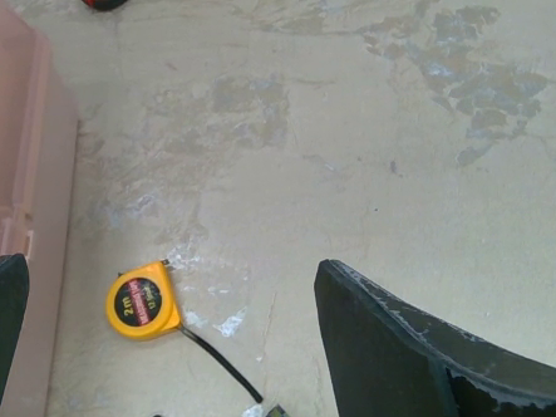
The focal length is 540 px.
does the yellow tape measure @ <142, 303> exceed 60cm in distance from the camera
no
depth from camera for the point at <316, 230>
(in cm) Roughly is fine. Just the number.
47
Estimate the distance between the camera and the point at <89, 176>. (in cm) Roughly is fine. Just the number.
50
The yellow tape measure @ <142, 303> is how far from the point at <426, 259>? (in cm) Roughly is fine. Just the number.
23
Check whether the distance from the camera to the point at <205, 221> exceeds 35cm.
yes
